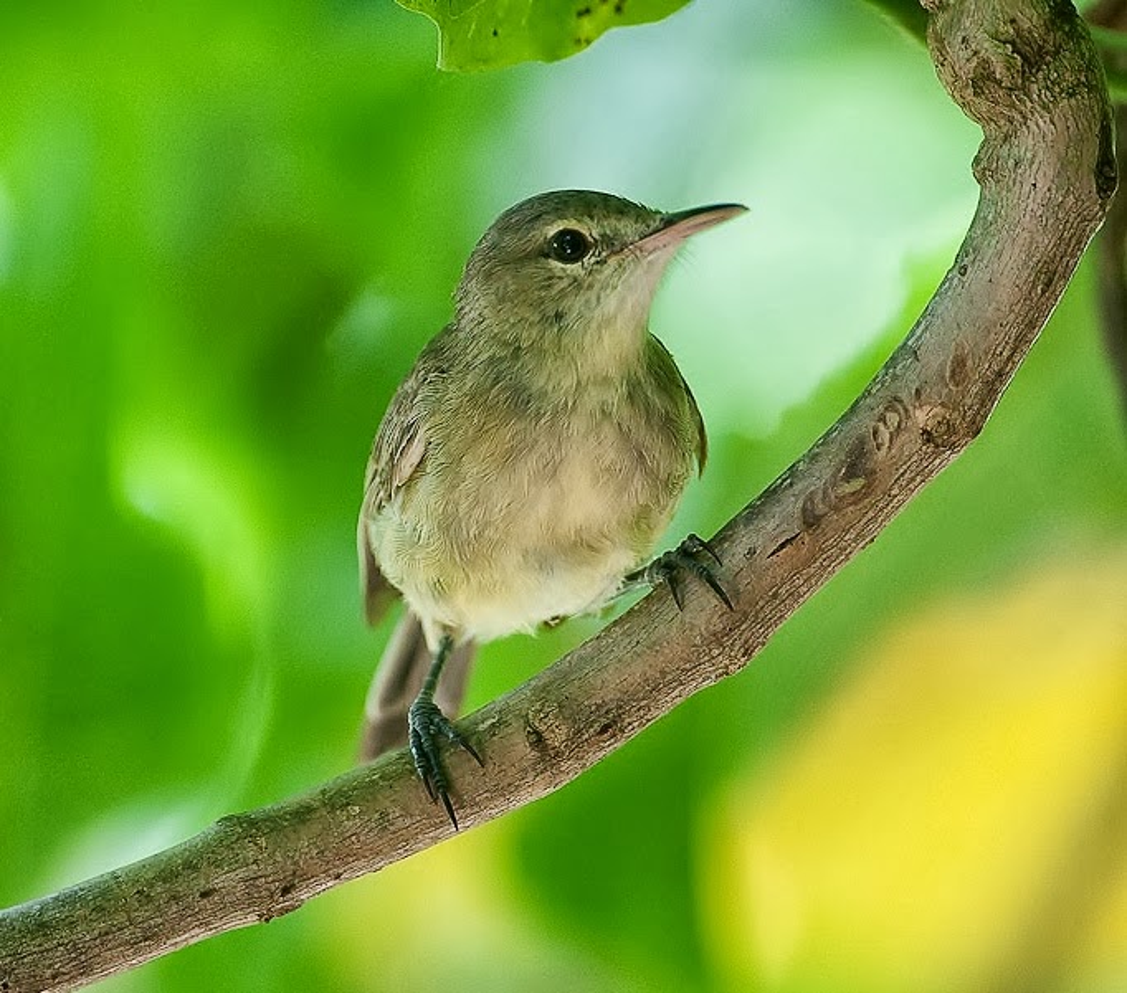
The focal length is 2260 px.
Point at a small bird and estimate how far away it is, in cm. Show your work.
Position in the image: (526, 458)
Opposite edges: (417, 770), (630, 205)
Apparent size = √((630 - 417)² + (770 - 205)²) = 604 px
Real size ≈ 7.7 cm
Depth = focal length × real size / apparent size = 2260 × 7.7 / 604 = 28.8 cm
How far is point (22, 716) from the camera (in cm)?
30.5
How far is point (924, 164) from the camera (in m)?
0.32
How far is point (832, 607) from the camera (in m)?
0.32
